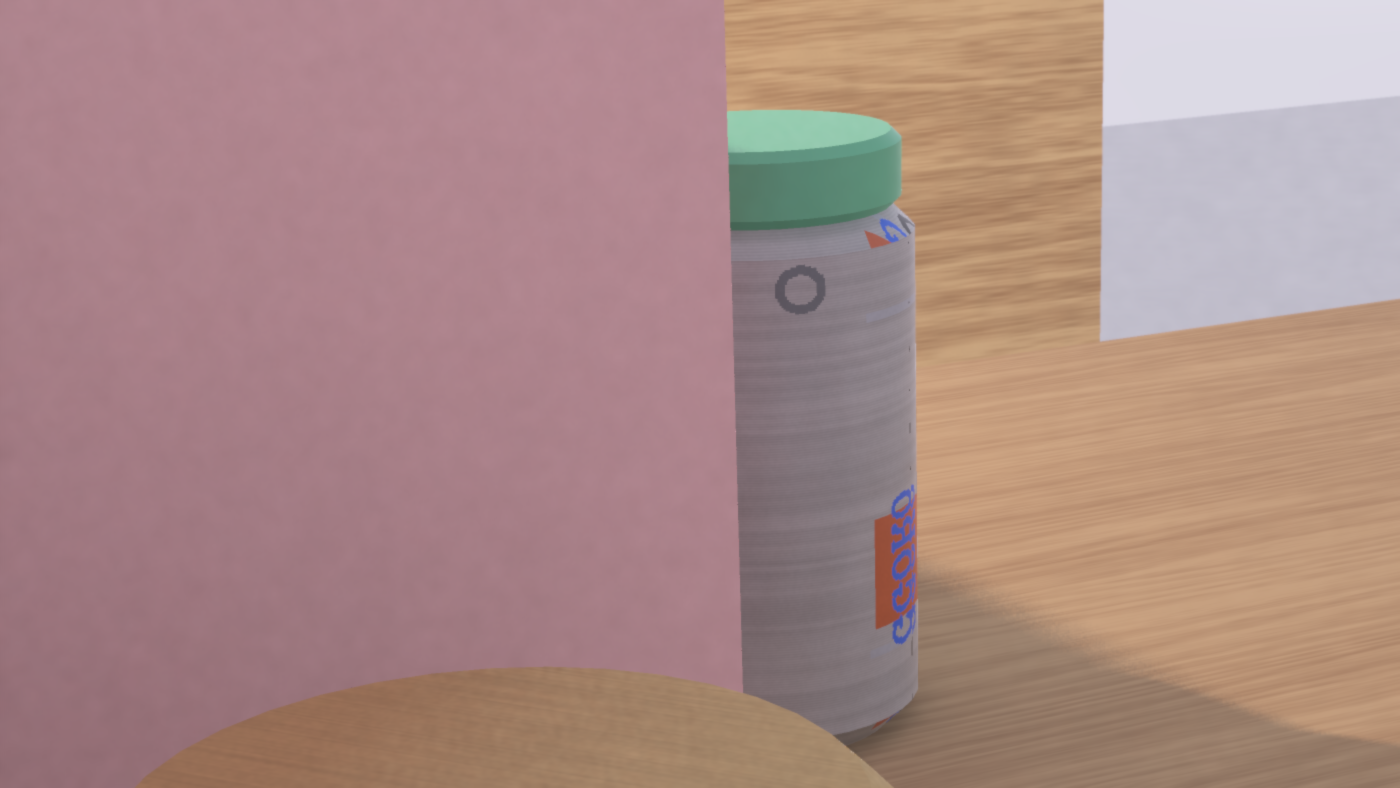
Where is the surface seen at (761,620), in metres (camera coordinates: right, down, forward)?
(0.012, 0.044, 0.481)

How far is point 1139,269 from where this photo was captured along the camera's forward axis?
428.5 centimetres

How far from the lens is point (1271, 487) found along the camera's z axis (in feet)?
2.170

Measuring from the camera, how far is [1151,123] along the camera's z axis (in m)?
5.880

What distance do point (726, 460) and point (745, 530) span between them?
152 mm

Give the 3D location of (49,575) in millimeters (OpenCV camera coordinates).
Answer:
(-75, 21, 284)

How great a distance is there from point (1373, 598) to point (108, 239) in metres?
0.378

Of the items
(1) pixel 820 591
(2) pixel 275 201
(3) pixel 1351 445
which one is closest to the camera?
(2) pixel 275 201

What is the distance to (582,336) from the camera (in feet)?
1.021

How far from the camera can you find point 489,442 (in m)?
0.308

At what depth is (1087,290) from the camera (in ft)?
3.777

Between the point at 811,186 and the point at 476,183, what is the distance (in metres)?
0.172

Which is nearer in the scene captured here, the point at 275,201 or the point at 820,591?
the point at 275,201

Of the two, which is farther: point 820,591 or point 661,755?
point 820,591

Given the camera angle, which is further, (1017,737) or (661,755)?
(1017,737)

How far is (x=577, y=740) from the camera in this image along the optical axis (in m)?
0.225

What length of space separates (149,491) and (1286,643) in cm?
32.9

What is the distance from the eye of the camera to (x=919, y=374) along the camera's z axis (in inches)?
31.12

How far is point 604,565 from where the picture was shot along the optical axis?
32.0cm

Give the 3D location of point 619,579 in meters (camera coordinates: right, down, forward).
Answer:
(-0.011, 0.024, 0.321)

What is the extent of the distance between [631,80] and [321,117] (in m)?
0.041

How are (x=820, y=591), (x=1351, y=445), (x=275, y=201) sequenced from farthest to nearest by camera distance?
(x=1351, y=445), (x=820, y=591), (x=275, y=201)

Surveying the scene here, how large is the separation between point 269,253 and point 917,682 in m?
0.255
